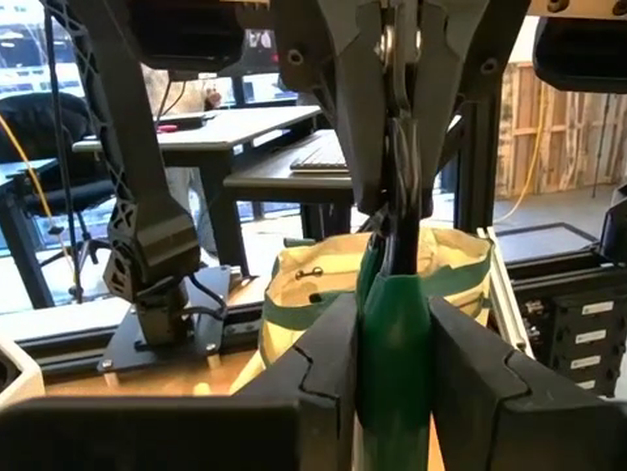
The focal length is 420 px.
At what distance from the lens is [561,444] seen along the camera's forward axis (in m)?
0.045

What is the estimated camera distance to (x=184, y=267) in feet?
1.503

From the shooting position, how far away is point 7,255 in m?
2.999

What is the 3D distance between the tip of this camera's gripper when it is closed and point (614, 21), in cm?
13.0

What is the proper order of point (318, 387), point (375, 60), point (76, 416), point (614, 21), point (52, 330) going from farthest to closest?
point (52, 330)
point (614, 21)
point (375, 60)
point (318, 387)
point (76, 416)

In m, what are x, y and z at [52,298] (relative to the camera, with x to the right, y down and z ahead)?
(-1.268, 0.311, 2.163)

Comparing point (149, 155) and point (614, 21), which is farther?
point (149, 155)

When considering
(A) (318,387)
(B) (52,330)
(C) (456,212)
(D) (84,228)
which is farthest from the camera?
(D) (84,228)

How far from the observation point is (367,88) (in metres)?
0.098

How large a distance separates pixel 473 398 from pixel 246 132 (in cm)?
99.3

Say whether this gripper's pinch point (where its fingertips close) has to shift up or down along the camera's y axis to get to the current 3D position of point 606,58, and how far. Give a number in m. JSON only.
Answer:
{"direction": "up", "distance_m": 0.085}

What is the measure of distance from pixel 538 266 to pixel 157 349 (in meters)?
0.490

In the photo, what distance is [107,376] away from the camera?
1.502ft

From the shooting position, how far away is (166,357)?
457 millimetres

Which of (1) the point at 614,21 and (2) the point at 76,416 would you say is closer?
(2) the point at 76,416

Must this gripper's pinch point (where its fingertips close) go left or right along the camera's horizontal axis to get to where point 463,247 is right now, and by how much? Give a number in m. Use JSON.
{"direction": "right", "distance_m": 0.118}

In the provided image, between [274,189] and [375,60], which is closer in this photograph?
[375,60]

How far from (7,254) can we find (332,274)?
3.352m

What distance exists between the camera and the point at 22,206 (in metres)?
1.962

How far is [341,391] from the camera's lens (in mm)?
65

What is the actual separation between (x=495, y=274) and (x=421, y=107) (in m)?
0.394

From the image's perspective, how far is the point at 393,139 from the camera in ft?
0.295

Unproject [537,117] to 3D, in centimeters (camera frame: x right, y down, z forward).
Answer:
(164.8, -87.1, 297.5)

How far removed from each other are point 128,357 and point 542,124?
3300 mm

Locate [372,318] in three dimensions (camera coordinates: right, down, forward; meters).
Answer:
(0.013, 0.017, 0.088)

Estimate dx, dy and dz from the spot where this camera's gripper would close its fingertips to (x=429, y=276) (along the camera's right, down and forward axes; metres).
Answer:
(0.073, 0.013, 0.224)

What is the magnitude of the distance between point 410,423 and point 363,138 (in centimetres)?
6.2
